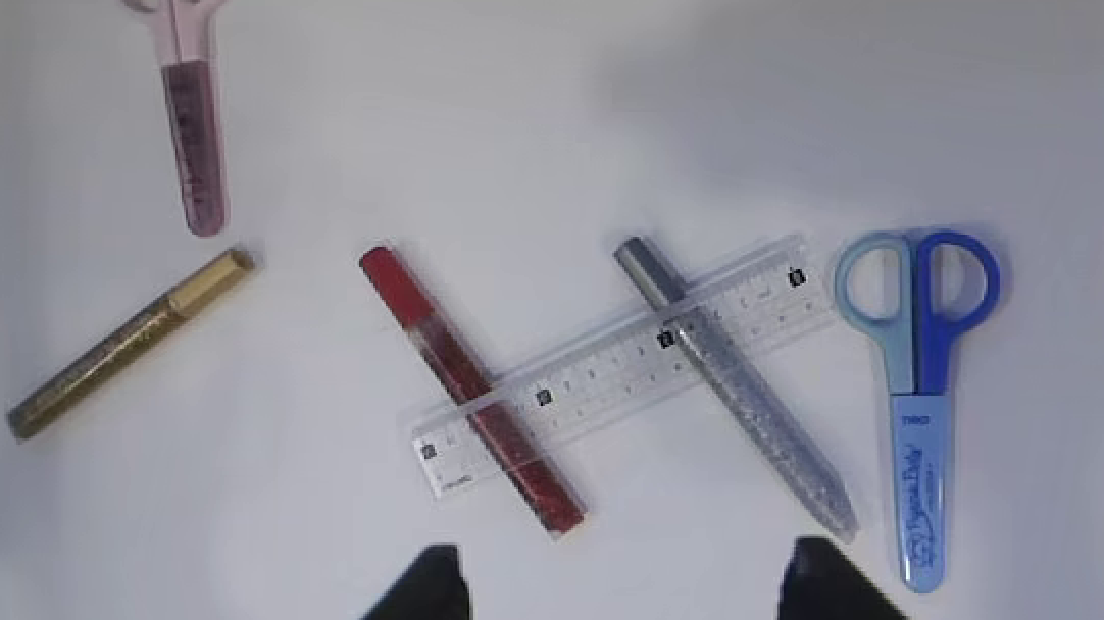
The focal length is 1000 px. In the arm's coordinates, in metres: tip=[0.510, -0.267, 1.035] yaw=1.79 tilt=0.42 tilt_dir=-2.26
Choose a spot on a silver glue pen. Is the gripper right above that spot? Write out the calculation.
Silver glue pen: at (737, 388)
Where the gripper would land: (784, 362)
Error right in the image ≈ -0.015 m
Error up in the image ≈ -0.009 m
Image right, in the arm's axes = (cos(yaw), sin(yaw)) = (cos(1.79), sin(1.79)) = (-0.217, 0.976)
Image up, in the arm's axes = (-sin(yaw), cos(yaw)) = (-0.976, -0.217)
Move = error right · image right + error up · image up = -0.015 · (-0.217, 0.976) + (-0.009) · (-0.976, -0.217) = (0.012, -0.013) m
Target = tip + move = (0.510, -0.267) + (0.012, -0.013) = (0.522, -0.280) m
Distance to move = √(0.012² + (-0.013)²) = 0.018 m
Lined up (within 0.02 m)? 0.018 < 0.02, so yes
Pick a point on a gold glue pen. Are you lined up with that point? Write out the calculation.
Gold glue pen: at (125, 341)
Where the gripper would land: (784, 362)
Error right in the image ≈ -0.267 m
Error up in the image ≈ 0.003 m
Image right, in the arm's axes = (cos(yaw), sin(yaw)) = (cos(1.79), sin(1.79)) = (-0.217, 0.976)
Image up, in the arm's axes = (-sin(yaw), cos(yaw)) = (-0.976, -0.217)
Move = error right · image right + error up · image up = -0.267 · (-0.217, 0.976) + 0.003 · (-0.976, -0.217) = (0.055, -0.261) m
Target = tip + move = (0.510, -0.267) + (0.055, -0.261) = (0.565, -0.528) m
Distance to move = √(0.055² + (-0.261)²) = 0.267 m
Lined up (within 0.02 m)? 0.267 ≥ 0.02, so no
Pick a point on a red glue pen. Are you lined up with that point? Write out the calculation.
Red glue pen: at (472, 388)
Where the gripper would land: (784, 362)
Error right in the image ≈ -0.115 m
Error up in the image ≈ -0.011 m
Image right, in the arm's axes = (cos(yaw), sin(yaw)) = (cos(1.79), sin(1.79)) = (-0.217, 0.976)
Image up, in the arm's axes = (-sin(yaw), cos(yaw)) = (-0.976, -0.217)
Move = error right · image right + error up · image up = -0.115 · (-0.217, 0.976) + (-0.011) · (-0.976, -0.217) = (0.036, -0.110) m
Target = tip + move = (0.510, -0.267) + (0.036, -0.110) = (0.546, -0.377) m
Distance to move = √(0.036² + (-0.110)²) = 0.116 m
Lined up (within 0.02 m)? 0.116 ≥ 0.02, so no
